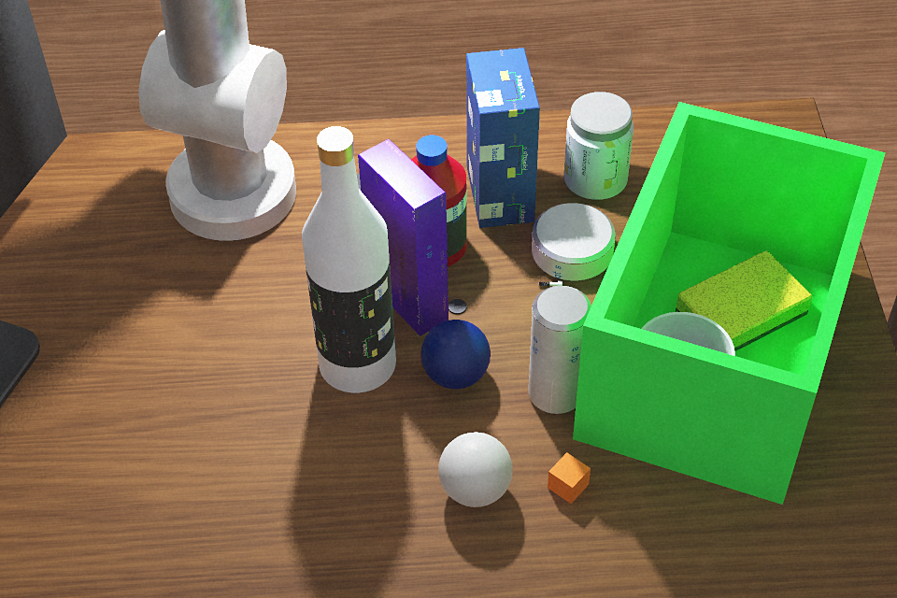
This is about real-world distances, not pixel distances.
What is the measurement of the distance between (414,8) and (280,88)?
1402 mm

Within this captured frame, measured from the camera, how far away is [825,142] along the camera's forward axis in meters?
1.372

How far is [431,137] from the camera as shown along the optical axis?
4.661 ft

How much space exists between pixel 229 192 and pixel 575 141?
1.194 feet

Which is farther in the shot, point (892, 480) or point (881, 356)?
point (881, 356)

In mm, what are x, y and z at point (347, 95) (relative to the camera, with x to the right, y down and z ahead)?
(-187, -374, 2666)

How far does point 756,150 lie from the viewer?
140.1 centimetres

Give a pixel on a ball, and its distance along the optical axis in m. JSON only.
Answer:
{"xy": [475, 469], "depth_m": 1.269}

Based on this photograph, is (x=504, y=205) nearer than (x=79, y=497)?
No

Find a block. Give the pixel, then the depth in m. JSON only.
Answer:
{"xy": [568, 477], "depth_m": 1.303}

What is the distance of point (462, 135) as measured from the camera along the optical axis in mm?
1631

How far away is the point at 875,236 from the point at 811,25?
0.549 meters

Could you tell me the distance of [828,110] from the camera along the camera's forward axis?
8.606 ft

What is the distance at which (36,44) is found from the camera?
1.424 meters

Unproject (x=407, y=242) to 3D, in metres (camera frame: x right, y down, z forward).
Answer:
(-0.038, -0.053, 1.353)

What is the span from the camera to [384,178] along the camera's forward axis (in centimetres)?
132.9

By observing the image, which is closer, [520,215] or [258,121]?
[258,121]

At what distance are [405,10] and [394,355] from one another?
5.061 ft

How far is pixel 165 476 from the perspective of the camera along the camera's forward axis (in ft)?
4.402
